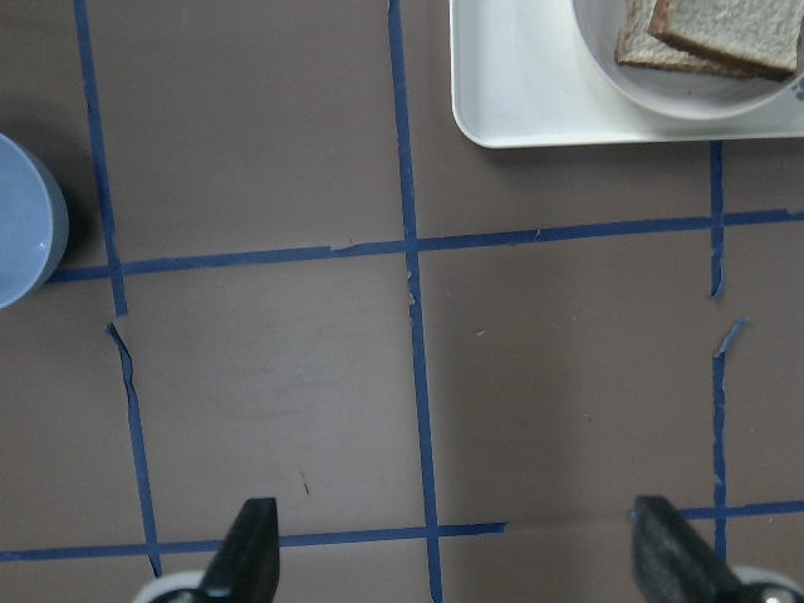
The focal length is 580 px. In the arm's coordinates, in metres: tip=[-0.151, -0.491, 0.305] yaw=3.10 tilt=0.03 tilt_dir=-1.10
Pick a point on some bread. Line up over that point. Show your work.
Bread: at (729, 24)
Where the gripper would land: (429, 340)
Error right in the image ≈ 0.210 m
Error up in the image ≈ 0.224 m
Image right, in the arm's axes = (cos(yaw), sin(yaw)) = (cos(3.10), sin(3.10)) = (-0.999, 0.042)
Image up, in the arm's axes = (-sin(yaw), cos(yaw)) = (-0.042, -0.999)
Move = error right × image right + error up × image up = 0.210 × (-0.999, 0.042) + 0.224 × (-0.042, -0.999) = (-0.219, -0.215) m
Goal = tip + move = (-0.151, -0.491) + (-0.219, -0.215) = (-0.370, -0.706) m
Distance to move = √((-0.219)² + (-0.215)²) = 0.307 m
Lined up to begin with (within 0.02 m)? 0.307 ≥ 0.02, so no
